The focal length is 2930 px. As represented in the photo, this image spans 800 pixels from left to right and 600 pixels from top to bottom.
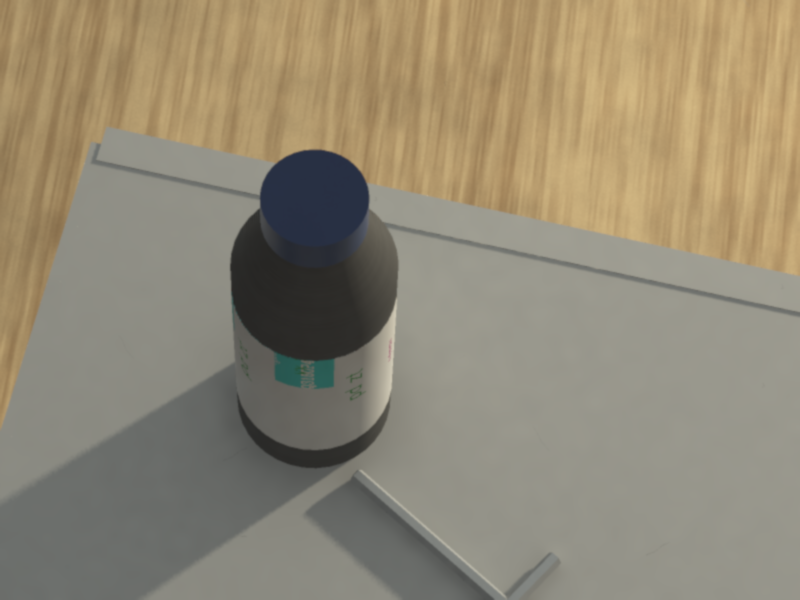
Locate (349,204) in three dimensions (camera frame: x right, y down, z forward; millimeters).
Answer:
(-14, -26, 800)

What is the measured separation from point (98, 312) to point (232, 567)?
3.81 inches

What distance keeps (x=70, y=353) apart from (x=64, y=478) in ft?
0.140

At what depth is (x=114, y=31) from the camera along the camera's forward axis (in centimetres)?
157.5

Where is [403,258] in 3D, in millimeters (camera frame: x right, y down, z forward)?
(1, -13, 945)

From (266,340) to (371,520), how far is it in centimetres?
9.4

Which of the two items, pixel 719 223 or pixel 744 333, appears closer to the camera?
pixel 744 333

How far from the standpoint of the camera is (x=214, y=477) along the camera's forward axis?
911 mm

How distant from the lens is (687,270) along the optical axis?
946 millimetres

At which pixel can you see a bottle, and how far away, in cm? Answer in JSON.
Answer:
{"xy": [314, 313], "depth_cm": 82.1}

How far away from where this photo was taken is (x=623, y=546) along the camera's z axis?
904mm

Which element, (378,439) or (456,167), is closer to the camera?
(378,439)

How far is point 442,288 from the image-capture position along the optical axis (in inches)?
37.04

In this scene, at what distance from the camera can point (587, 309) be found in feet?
3.081

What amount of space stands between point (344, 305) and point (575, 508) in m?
0.129

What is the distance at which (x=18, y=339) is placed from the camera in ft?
4.905

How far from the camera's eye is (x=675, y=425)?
92.2cm
